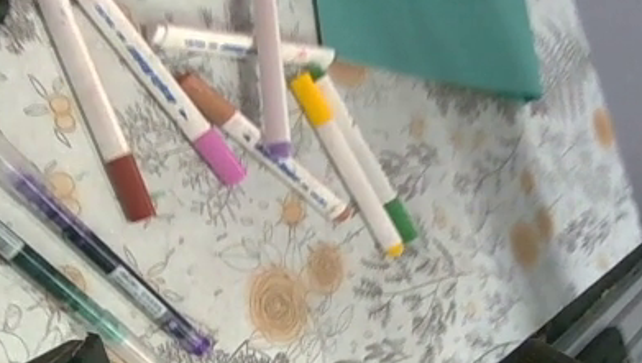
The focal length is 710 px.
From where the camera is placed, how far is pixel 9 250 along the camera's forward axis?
27.2 cm

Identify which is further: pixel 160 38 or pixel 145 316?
pixel 160 38

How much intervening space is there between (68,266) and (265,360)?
113 mm

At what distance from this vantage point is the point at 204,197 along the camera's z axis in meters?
0.35

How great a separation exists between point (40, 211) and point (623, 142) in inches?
26.35

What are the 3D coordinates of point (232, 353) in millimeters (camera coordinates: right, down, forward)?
(-44, 85, 342)

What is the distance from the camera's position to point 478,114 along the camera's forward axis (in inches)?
21.74

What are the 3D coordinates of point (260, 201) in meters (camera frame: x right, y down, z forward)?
(-0.032, 0.011, 0.379)

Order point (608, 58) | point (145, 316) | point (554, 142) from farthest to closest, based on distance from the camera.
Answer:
point (608, 58)
point (554, 142)
point (145, 316)

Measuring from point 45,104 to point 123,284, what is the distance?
3.33 inches

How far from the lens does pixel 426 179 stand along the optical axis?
0.49 metres

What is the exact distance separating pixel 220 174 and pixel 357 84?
0.14 m

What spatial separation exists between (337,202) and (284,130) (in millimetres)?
57

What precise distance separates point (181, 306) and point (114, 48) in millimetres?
125

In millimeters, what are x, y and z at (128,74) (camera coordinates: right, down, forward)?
(-91, -50, 341)

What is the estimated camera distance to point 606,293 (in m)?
0.64

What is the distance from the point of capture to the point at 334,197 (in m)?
0.40

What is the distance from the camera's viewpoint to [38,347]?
27.8cm

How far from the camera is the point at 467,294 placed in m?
0.49

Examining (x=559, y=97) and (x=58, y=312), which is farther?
(x=559, y=97)

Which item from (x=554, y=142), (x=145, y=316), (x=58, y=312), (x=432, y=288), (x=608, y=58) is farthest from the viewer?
(x=608, y=58)

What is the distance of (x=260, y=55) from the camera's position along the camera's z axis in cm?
38.1

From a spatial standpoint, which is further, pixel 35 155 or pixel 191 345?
pixel 191 345
